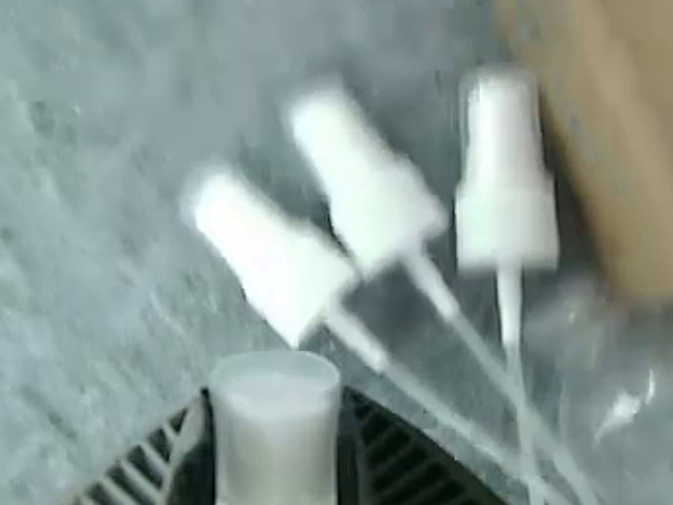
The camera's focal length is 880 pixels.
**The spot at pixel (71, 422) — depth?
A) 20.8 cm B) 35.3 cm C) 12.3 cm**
A)

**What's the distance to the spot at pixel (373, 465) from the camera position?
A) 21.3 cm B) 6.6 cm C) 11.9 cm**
C)

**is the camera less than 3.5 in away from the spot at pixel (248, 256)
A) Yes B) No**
B)

